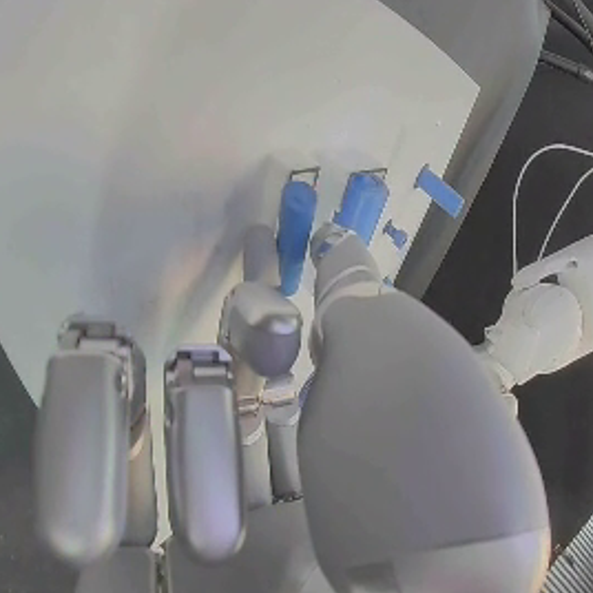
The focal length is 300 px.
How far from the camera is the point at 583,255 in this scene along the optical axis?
0.866 feet

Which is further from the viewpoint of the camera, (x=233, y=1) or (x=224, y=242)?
(x=224, y=242)

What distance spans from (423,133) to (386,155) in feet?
0.184

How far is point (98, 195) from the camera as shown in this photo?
7.8cm

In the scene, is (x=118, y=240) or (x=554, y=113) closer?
(x=118, y=240)

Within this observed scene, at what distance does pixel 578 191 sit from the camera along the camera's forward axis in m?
0.452

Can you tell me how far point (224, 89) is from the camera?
91mm

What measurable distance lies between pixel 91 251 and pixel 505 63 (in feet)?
1.495

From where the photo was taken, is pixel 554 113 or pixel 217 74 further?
pixel 554 113

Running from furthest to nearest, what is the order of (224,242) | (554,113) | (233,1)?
(554,113) > (224,242) > (233,1)

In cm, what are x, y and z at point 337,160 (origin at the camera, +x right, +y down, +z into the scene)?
(2.2, -6.0, 15.5)

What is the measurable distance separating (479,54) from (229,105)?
263mm

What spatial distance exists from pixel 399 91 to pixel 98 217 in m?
0.169

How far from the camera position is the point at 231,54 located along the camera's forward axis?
0.282ft

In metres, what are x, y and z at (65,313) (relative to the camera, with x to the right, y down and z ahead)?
(-0.080, 0.003, 0.085)

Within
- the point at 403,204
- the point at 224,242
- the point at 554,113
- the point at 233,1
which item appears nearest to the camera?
the point at 233,1

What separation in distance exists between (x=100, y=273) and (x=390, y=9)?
0.160 metres

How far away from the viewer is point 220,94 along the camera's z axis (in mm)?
91

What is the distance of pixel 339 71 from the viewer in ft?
0.400

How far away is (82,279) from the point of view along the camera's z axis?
8.6 cm

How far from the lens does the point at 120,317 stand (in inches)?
4.13

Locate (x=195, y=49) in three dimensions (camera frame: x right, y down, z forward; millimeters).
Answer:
(-31, -61, 77)
